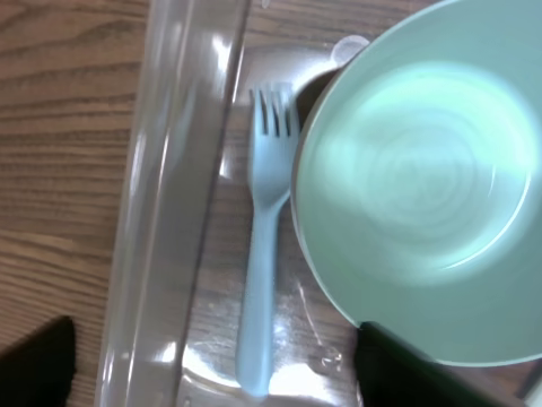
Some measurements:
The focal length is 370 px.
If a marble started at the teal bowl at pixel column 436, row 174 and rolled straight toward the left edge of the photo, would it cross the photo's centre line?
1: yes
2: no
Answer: 1
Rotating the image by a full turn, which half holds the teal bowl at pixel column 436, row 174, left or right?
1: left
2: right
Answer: 2
